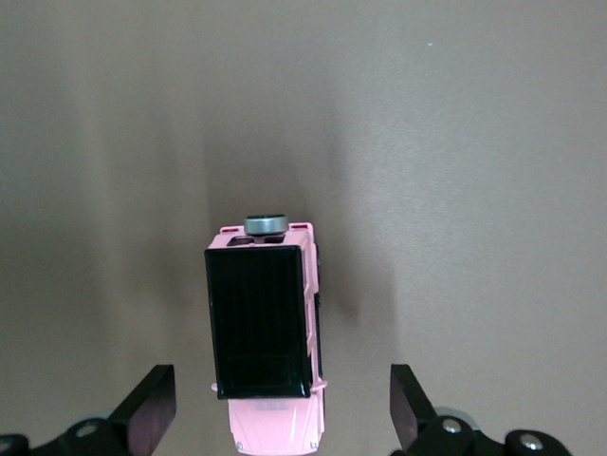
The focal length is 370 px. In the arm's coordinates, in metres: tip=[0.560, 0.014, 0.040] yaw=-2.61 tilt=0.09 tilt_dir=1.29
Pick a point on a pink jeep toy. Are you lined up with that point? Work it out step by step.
Pink jeep toy: at (262, 263)
Where the gripper would land: (283, 371)
Error right in the picture ≈ -0.008 m
Error up in the picture ≈ 0.049 m
Picture right, in the arm's axes = (cos(yaw), sin(yaw)) = (cos(-2.61), sin(-2.61)) = (-0.862, -0.507)
Picture up, in the arm's axes = (-sin(yaw), cos(yaw)) = (0.507, -0.862)
Move = error right × picture right + error up × picture up = -0.008 × (-0.862, -0.507) + 0.049 × (0.507, -0.862) = (0.032, -0.038) m
Target = tip + move = (0.560, 0.014) + (0.032, -0.038) = (0.592, -0.024) m
Length of the move = √(0.032² + (-0.038)²) = 0.050 m
Lined up (within 0.02 m)? 0.050 ≥ 0.02, so no
